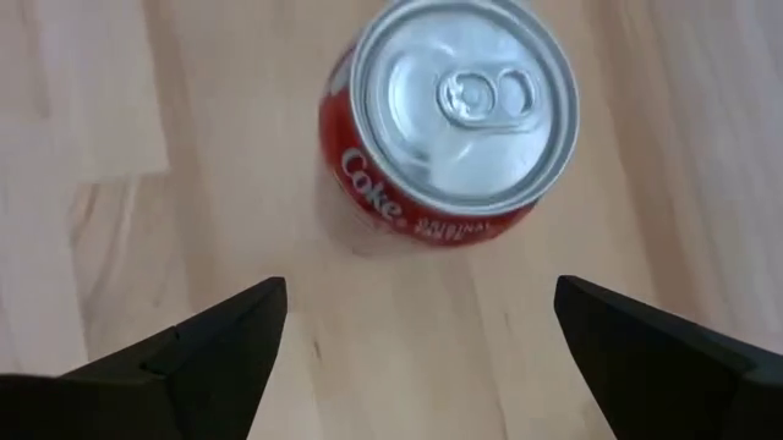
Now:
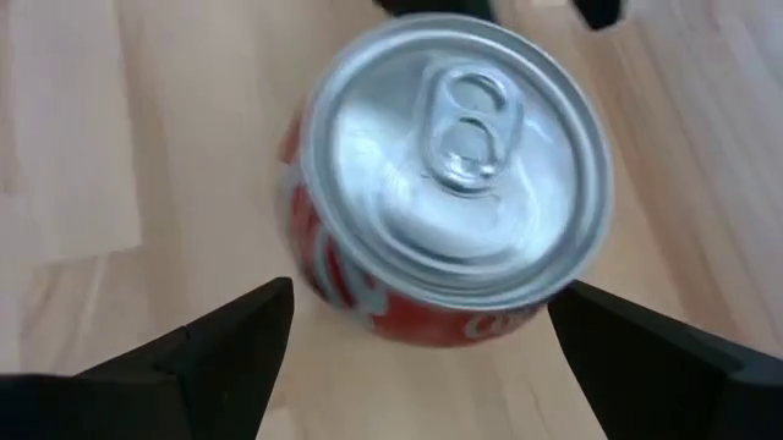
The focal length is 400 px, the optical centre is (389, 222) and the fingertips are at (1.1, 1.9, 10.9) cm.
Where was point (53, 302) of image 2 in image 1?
[93, 215]
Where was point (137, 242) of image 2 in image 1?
[165, 166]
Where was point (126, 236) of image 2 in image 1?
[153, 159]
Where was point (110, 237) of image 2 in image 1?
[140, 160]
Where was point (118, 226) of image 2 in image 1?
[146, 150]
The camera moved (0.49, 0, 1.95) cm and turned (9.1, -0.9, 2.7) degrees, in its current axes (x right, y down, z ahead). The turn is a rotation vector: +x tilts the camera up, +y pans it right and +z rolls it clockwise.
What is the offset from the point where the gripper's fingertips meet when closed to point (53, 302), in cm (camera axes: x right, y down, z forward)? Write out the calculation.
In image 1: (93, 215)
Lens distortion: small
With the camera's turn undone = (93, 215) rotated by (-9.1, 0.9, -2.7) degrees = (100, 293)
Shift in x = 100 - 53 = 47 px
Pixels from centre = 100 - 389 = -289 px
Depth = (focal length * move right - pixels from centre * move ahead) / shift = (400 * 0.49 - (-289) * 1.95) / 47 = (196 - (-563.55)) / 47 = 759.55 / 47 = 16.2 cm
Right of the camera ~ -13.8 cm
Down from the camera ~ 3.3 cm
From the fingertips = (right, down, depth) - fingertips = (-13.8, 3.3, 16.2) - (1.1, 1.9, 10.9) = (-14.9, 1.4, 5.3) cm
Between the fingers? no
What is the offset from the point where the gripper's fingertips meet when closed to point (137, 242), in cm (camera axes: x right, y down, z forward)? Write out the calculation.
In image 1: (165, 166)
Lens distortion: small
With the camera's turn undone = (165, 166) rotated by (-9.1, 0.9, -2.7) degrees = (174, 240)
Shift in x = 174 - 137 = 37 px
Pixels from centre = 174 - 389 = -215 px
Depth = (focal length * move right - pixels from centre * move ahead) / shift = (400 * 0.49 - (-215) * 1.95) / 37 = (196 - (-419.25)) / 37 = 615.25 / 37 = 16.6 cm
Right of the camera = (x - centre x) * depth / focal length = (137 - 389) * 16.6 / 400 = -10.5 cm
Down from the camera = (y - centre y) * depth / focal length = (242 - 222) * 16.6 / 400 = 0.8 cm
From the fingertips = (right, down, depth) - fingertips = (-10.5, 0.8, 16.6) - (1.1, 1.9, 10.9) = (-11.6, -1.1, 5.7) cm
Between the fingers? no
